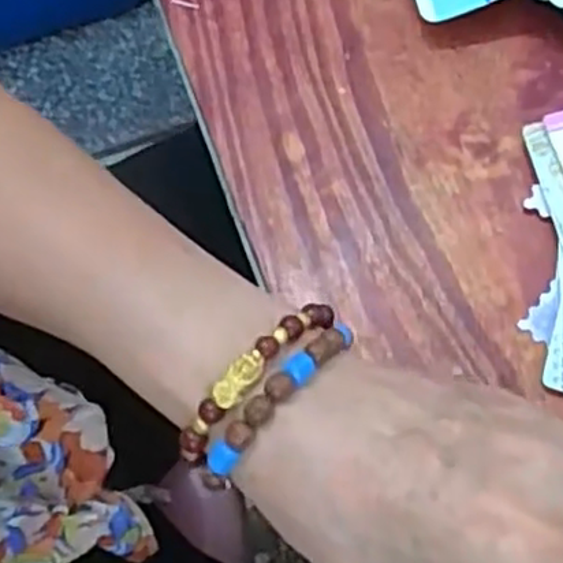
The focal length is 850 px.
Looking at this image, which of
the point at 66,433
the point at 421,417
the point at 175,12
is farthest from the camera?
the point at 175,12

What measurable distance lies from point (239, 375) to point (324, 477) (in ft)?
0.123

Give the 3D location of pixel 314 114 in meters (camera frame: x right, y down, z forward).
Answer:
(0.016, -0.078, 0.391)

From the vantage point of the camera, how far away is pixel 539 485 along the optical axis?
0.770 feet

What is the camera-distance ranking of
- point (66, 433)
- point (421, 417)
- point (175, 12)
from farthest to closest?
point (175, 12)
point (66, 433)
point (421, 417)

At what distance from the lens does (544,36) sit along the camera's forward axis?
38.4 cm

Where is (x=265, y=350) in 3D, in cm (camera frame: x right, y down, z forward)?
(-0.4, 2.0, 25.3)

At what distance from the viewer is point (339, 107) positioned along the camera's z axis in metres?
0.390

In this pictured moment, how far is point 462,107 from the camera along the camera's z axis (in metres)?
0.380

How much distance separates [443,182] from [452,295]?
0.175ft

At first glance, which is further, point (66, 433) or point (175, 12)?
point (175, 12)

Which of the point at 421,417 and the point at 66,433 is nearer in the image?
the point at 421,417

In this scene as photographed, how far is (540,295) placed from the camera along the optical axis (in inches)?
13.61

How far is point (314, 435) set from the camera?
245mm

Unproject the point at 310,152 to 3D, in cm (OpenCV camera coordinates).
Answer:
(1.4, -5.9, 38.2)

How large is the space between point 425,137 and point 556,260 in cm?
8.2

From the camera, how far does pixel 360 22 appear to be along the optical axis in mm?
405

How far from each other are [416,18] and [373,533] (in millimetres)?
253

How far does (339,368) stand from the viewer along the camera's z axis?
0.858 ft

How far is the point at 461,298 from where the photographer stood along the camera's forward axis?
35.3 centimetres

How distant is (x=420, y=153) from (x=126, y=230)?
0.147 metres

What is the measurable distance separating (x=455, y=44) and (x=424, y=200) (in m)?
0.083
